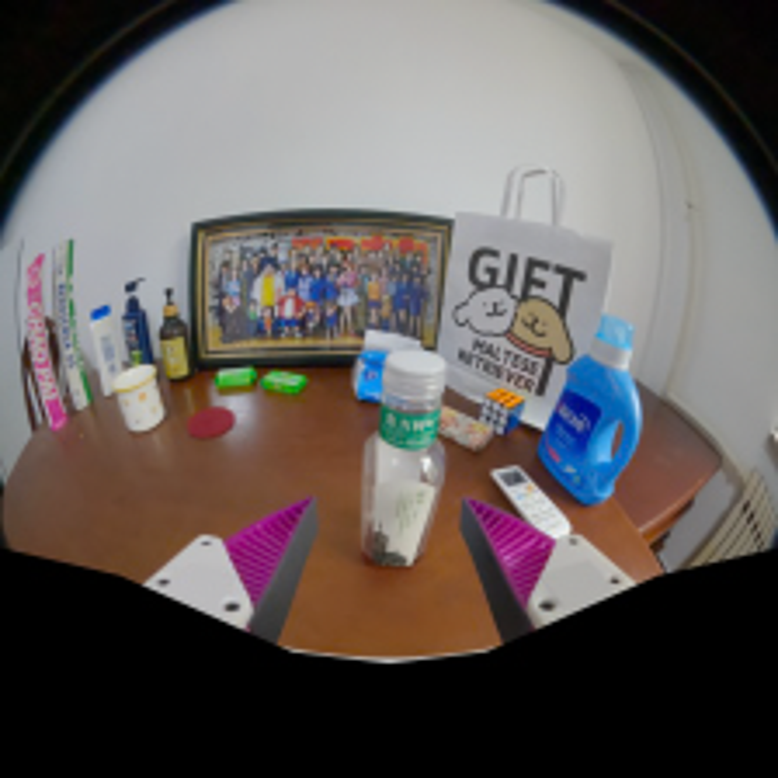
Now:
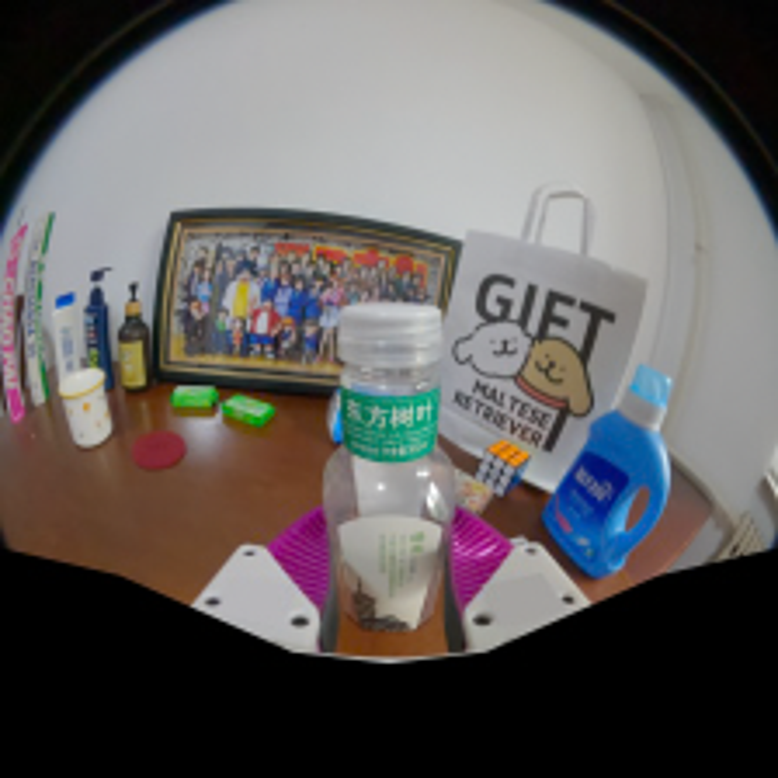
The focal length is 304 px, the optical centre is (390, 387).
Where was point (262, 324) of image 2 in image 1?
[288, 309]
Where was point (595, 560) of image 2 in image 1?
[583, 487]
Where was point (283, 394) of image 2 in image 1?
[312, 366]
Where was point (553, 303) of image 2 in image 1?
[532, 268]
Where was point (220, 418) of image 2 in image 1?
[261, 391]
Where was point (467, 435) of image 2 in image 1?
[470, 386]
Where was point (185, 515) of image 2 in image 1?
[242, 467]
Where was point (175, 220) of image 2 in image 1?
[197, 230]
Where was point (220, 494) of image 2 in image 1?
[269, 448]
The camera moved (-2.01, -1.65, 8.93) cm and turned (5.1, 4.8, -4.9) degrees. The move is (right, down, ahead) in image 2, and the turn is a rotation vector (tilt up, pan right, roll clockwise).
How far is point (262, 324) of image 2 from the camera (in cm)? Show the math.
Same point in image 1: (288, 309)
Lens distortion: too large to triangulate
Depth ≈ 51.4 cm
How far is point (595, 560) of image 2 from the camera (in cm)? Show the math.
Same point in image 1: (583, 487)
Lens distortion: too large to triangulate
Depth ≈ 23.7 cm
